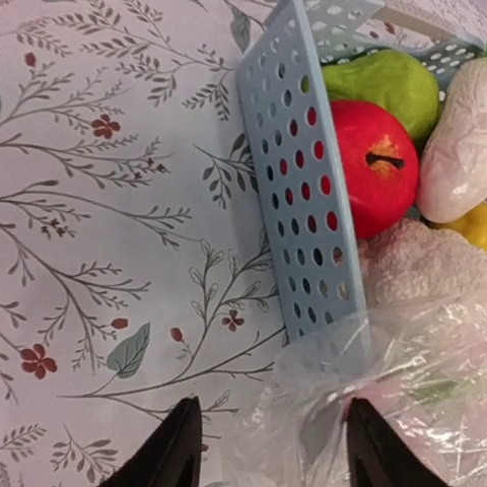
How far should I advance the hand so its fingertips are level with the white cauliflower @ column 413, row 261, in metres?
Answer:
Still 0.079 m.
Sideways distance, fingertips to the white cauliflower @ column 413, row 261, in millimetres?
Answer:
Around 69 mm right.
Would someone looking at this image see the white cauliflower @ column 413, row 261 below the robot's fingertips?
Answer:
No.
